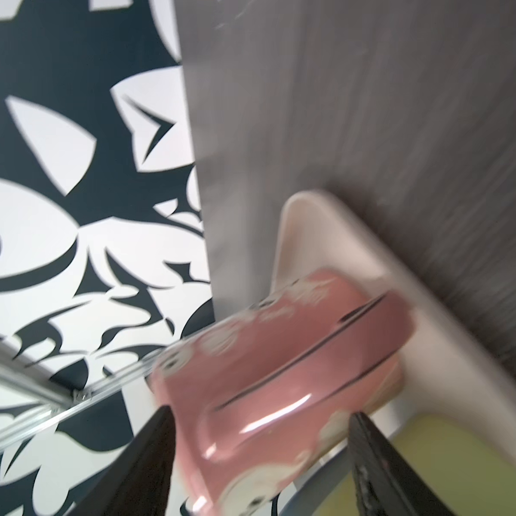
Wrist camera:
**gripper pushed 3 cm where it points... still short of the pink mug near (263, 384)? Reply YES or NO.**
NO

